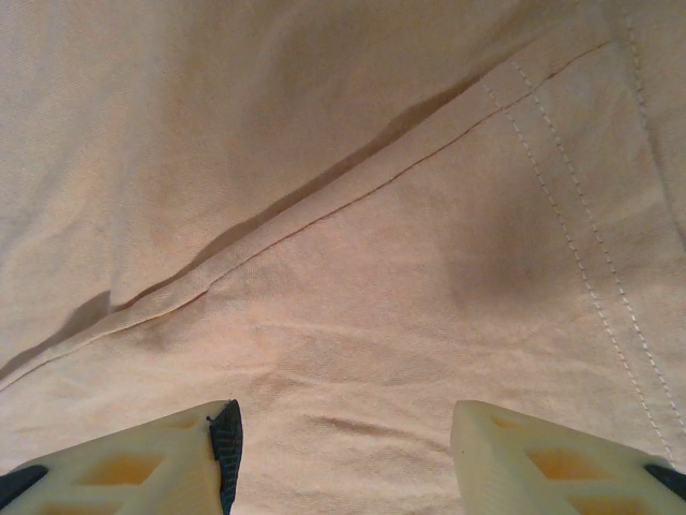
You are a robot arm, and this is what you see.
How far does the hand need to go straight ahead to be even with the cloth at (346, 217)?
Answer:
44 mm
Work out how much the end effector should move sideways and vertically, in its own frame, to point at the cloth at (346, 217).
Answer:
right 1 mm and up 32 mm
